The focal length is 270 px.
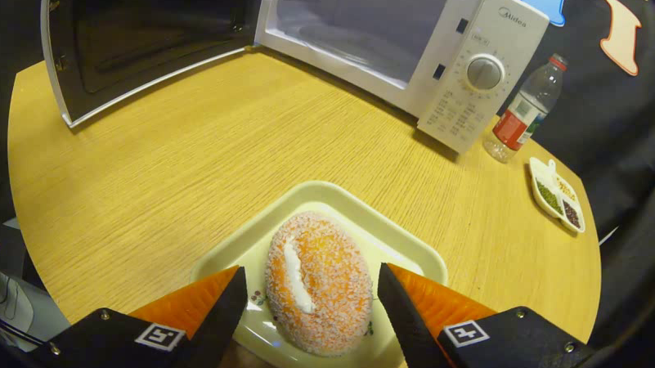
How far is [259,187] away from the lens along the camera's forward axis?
21.4cm

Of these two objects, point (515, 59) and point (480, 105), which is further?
point (480, 105)

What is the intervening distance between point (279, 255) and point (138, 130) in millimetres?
206

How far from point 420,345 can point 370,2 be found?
0.424 meters

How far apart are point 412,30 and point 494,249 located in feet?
1.077

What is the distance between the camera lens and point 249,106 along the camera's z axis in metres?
0.285

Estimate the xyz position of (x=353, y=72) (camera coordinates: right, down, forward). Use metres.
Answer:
(0.041, -0.184, 0.349)

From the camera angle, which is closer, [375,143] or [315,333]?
[315,333]

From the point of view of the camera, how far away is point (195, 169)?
20.5cm

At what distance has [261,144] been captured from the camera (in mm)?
248

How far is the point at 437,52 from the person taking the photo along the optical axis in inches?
10.78

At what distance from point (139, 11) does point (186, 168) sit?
212 millimetres

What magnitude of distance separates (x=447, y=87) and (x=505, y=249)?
0.749 feet

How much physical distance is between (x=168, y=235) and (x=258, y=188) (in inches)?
3.39

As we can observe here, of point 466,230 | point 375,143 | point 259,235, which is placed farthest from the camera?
point 375,143

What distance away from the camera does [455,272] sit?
206 millimetres

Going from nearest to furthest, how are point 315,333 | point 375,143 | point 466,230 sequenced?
point 315,333 → point 466,230 → point 375,143

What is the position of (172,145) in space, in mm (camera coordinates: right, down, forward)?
(-146, -39, 213)

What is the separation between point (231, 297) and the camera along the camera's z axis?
11.5cm

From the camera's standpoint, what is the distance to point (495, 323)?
0.072 m

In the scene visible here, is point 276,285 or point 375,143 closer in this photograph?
point 276,285

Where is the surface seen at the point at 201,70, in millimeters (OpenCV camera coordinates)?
(-179, -182, 310)

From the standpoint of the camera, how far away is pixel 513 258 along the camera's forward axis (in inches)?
9.17
